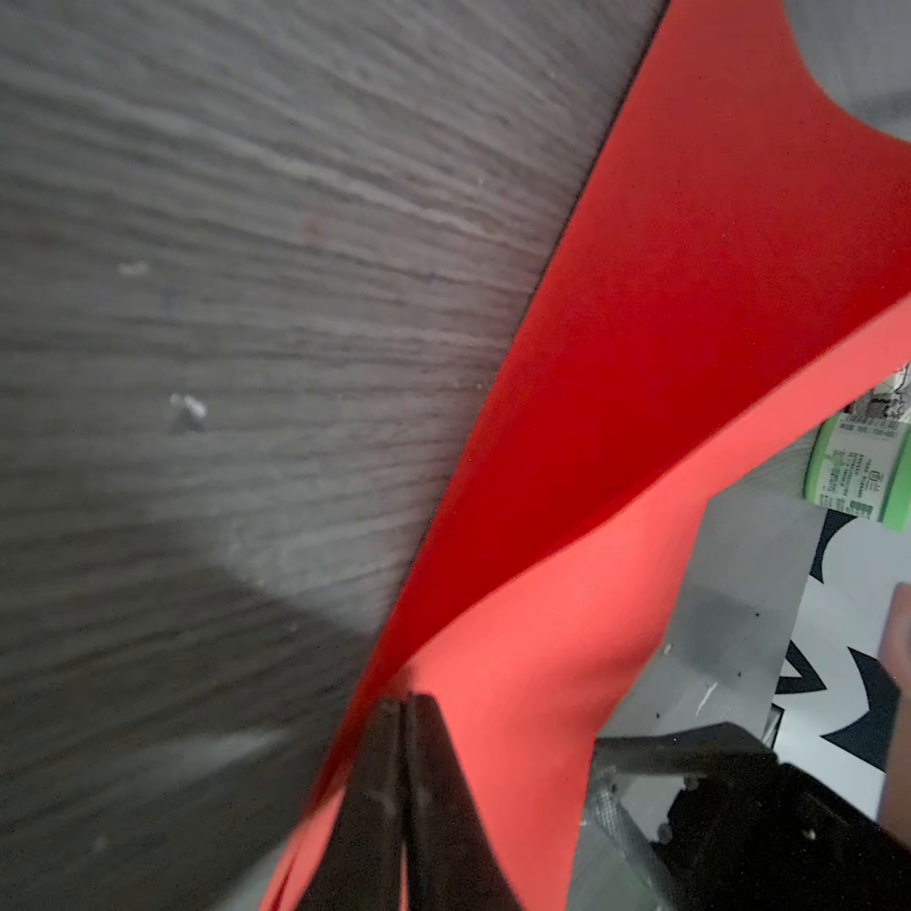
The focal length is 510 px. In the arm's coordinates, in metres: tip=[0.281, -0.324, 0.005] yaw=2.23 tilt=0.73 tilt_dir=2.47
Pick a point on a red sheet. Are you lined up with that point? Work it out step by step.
Red sheet: at (782, 248)
Spot straight below the gripper: (390, 726)
Offset right in the image ≈ 0.060 m
Offset up in the image ≈ 0.080 m
Image right, in the arm's axes = (cos(yaw), sin(yaw)) = (cos(2.23), sin(2.23)) = (-0.612, 0.790)
Image up, in the arm's axes = (-sin(yaw), cos(yaw)) = (-0.790, -0.612)
Move = offset right · image right + offset up · image up = 0.060 · (-0.612, 0.790) + 0.080 · (-0.790, -0.612) = (-0.100, -0.002) m
Goal = tip + move = (0.281, -0.324) + (-0.100, -0.002) = (0.181, -0.326) m
Distance to move = √((-0.100)² + (-0.002)²) = 0.100 m
Lined up (within 0.02 m)? 0.100 ≥ 0.02, so no
